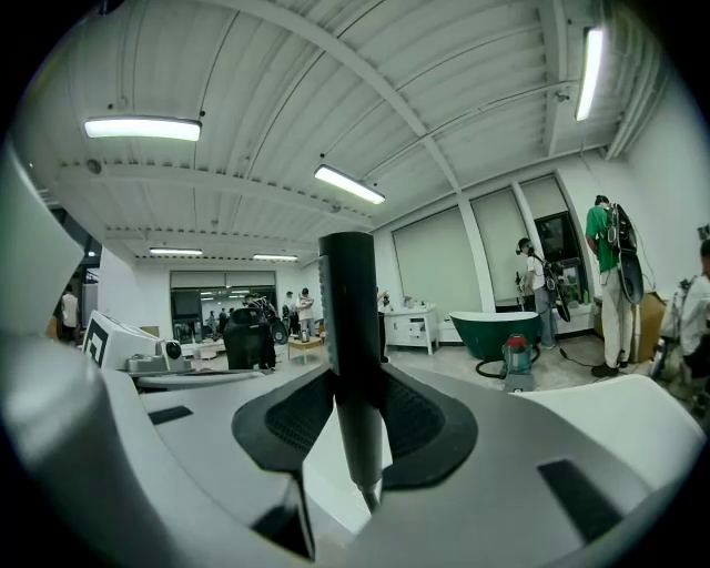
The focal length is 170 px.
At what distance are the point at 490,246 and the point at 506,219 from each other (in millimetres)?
568

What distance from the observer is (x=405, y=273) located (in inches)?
140.48

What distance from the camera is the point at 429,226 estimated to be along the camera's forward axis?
3.202m

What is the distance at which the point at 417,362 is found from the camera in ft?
7.913

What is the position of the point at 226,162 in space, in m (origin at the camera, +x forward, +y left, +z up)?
(1.488, 1.637, 1.489)

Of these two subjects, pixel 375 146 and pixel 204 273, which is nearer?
pixel 375 146

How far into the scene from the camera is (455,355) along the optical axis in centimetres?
232.4

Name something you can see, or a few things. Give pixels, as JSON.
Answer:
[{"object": "dark handle", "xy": [351, 322]}]

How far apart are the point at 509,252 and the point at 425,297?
178.2 centimetres

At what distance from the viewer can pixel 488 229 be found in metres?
2.442

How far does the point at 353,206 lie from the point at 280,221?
1.546 m

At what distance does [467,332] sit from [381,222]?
2.738 m

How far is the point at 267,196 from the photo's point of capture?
81.91 inches

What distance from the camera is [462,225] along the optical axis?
9.125 feet

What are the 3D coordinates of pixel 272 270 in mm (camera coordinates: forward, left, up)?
(5190, 2863, 394)

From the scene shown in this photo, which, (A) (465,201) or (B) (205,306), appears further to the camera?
(B) (205,306)

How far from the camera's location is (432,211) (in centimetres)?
307.5

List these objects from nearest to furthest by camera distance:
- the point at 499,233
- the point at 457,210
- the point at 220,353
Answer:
the point at 499,233
the point at 457,210
the point at 220,353
